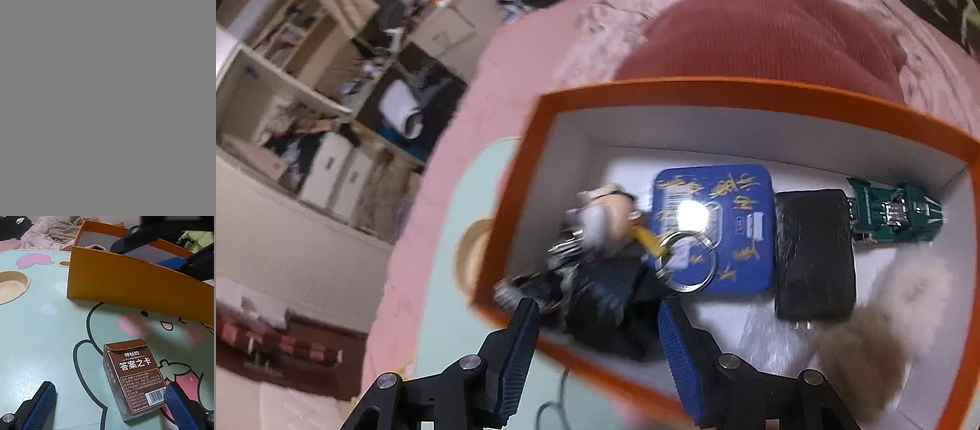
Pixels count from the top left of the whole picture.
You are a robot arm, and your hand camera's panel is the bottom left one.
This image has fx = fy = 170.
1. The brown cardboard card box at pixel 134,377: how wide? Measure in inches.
It measures about 1.6 in.
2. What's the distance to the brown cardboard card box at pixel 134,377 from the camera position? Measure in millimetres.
Its depth is about 120 mm.
